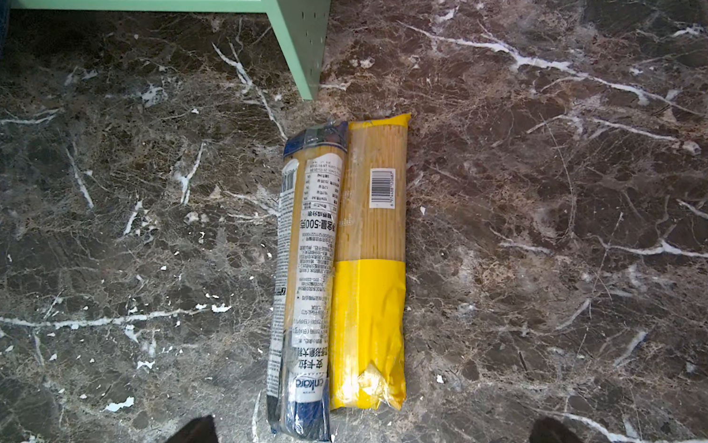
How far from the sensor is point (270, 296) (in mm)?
331

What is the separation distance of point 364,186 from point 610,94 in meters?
0.279

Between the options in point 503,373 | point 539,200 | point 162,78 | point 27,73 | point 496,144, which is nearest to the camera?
point 503,373

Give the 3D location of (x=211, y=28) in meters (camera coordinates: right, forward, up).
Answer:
(-0.175, 0.430, 0.222)

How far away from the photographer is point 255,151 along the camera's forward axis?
14.82 inches

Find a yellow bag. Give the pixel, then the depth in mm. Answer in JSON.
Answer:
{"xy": [370, 280], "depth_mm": 285}

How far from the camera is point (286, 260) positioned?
299 millimetres

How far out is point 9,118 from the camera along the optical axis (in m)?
0.437

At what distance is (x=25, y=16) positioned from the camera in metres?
0.476

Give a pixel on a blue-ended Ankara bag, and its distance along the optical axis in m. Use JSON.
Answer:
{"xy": [307, 280], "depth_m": 0.282}

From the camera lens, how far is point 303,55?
324 millimetres

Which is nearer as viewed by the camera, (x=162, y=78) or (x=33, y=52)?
(x=162, y=78)

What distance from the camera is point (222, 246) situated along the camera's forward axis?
13.89 inches

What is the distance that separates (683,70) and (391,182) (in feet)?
1.086

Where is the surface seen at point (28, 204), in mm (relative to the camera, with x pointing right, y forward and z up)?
(-383, 402, 17)

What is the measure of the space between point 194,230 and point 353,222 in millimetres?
184

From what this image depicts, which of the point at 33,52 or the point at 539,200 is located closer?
the point at 539,200

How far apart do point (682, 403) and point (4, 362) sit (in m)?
0.680

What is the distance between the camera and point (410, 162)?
0.347 m
